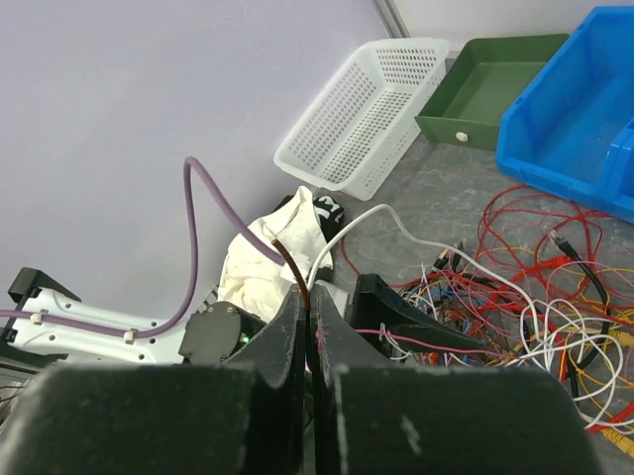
The straight-line distance between the tabletop at 456,193 and the pale cloth at 248,277 is 382mm.
In terms of distance to the camera, between the tabletop at 456,193 and pixel 546,428 the larger belongs to the tabletop at 456,193.
From the viewpoint, the pale cloth at 248,277 is farther than pixel 526,114 by approximately 131mm.
Measured from the camera, pixel 306,99 is 849mm away.
The distance from pixel 306,99 to pixel 526,114 is 460mm.
From the viewpoint of this photo, pixel 230,141 is 790mm away.
In camera coordinates, pixel 595,79 has a depth of 588mm.
The image puts pixel 434,337 at a depth of 331mm.
